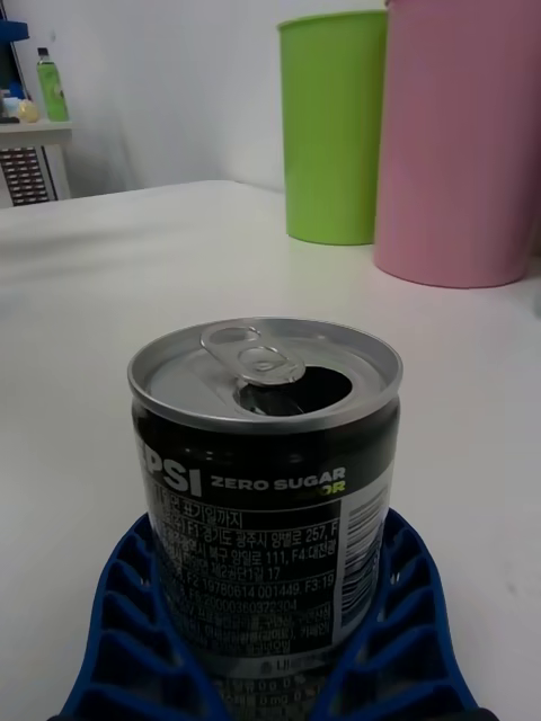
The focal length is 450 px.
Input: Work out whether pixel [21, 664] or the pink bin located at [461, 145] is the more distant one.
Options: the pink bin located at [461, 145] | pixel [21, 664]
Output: the pink bin located at [461, 145]
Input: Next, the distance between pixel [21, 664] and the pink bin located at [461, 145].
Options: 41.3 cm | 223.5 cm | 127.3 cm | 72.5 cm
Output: 41.3 cm
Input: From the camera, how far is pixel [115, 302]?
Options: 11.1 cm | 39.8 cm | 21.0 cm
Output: 39.8 cm
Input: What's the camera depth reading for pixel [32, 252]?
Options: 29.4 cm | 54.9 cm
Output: 54.9 cm
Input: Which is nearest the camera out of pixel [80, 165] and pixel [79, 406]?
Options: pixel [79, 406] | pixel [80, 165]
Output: pixel [79, 406]
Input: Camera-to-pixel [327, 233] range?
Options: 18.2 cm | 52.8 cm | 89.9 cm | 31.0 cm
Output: 52.8 cm
